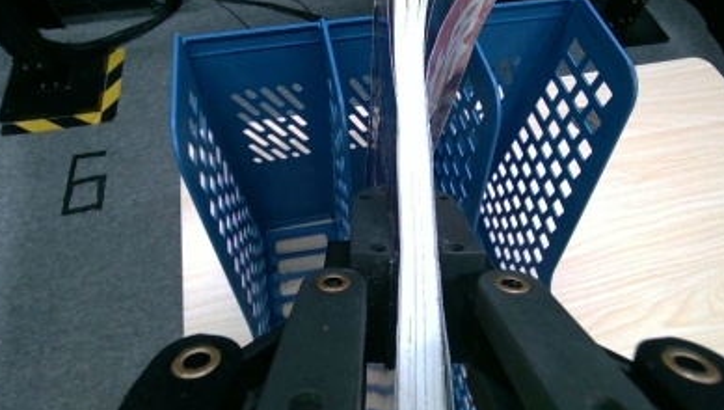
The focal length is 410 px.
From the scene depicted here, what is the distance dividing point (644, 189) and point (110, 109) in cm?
144.2

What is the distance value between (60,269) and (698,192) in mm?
1345

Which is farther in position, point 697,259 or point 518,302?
point 697,259

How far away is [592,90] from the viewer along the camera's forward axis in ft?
0.84

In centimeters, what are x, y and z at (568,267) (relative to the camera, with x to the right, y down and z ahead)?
(23.7, 7.2, 45.9)

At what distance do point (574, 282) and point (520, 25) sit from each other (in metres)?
0.31

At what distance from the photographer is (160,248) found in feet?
3.55

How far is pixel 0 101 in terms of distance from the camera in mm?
1307

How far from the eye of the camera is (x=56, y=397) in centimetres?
91.8

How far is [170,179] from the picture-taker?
1181 mm

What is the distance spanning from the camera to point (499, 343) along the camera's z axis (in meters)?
0.07

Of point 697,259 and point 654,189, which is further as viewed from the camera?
point 654,189

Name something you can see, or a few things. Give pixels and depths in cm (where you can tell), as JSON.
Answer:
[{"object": "blue file rack", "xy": [548, 153]}, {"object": "grey floor", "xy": [84, 258], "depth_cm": 106.6}]

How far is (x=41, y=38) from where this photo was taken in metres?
1.21

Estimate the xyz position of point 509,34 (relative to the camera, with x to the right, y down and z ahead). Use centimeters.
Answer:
(10.2, -11.8, 27.6)

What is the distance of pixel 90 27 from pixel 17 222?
81.2cm

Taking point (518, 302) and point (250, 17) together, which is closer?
point (518, 302)

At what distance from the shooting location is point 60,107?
126.8 centimetres
